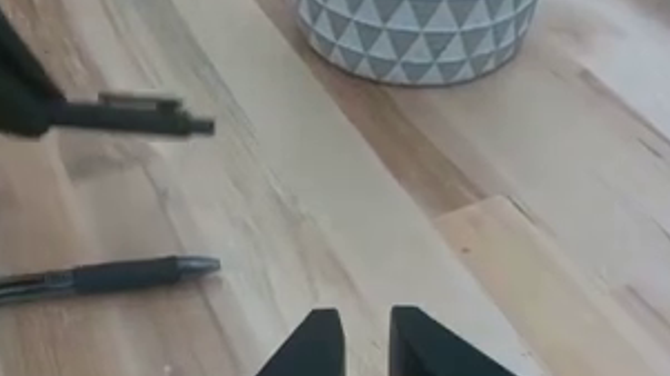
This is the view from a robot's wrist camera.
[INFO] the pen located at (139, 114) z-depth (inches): 10.1
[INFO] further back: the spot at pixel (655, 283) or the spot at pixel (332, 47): spot at pixel (332, 47)
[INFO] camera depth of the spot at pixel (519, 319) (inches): 10.8
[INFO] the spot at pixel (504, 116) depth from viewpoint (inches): 14.2
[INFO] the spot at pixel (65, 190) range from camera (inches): 12.3
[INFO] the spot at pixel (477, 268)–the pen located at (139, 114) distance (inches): 5.7
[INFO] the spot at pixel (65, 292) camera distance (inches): 10.6
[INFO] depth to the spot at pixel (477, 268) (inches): 11.5
